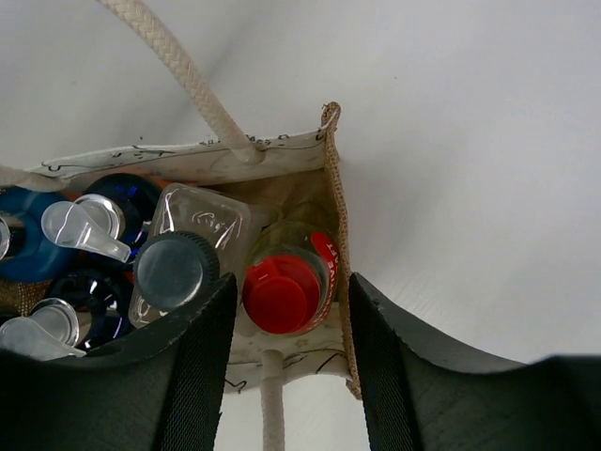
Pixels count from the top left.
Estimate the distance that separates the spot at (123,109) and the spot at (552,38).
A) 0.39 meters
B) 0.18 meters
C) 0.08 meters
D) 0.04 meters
A
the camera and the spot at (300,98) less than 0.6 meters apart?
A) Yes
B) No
A
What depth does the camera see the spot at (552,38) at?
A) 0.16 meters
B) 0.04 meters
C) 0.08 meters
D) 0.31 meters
D
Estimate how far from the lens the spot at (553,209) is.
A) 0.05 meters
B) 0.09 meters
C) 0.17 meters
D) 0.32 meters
D
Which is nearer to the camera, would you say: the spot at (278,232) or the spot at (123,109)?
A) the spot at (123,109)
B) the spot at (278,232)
B
